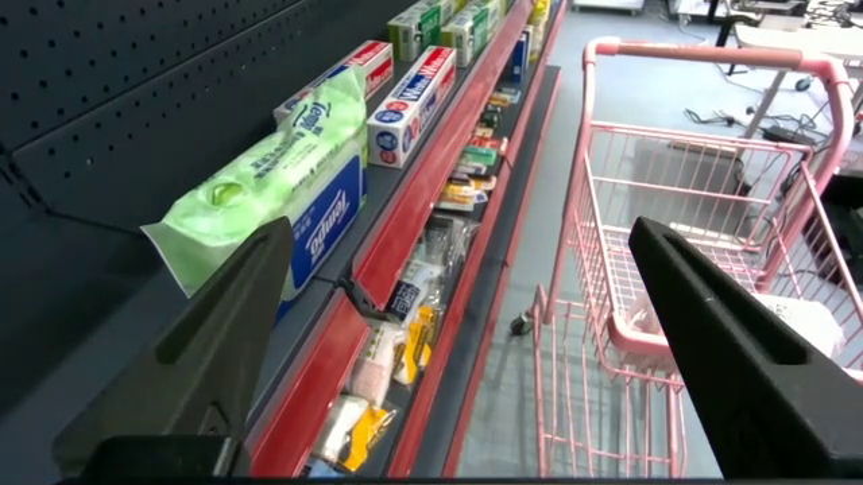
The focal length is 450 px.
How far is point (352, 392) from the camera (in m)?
0.675
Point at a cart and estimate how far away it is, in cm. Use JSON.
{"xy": [591, 399], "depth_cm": 123.1}
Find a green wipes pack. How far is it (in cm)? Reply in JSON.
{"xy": [294, 177], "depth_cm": 26.3}
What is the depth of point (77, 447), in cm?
6.4
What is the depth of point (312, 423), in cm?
28.1
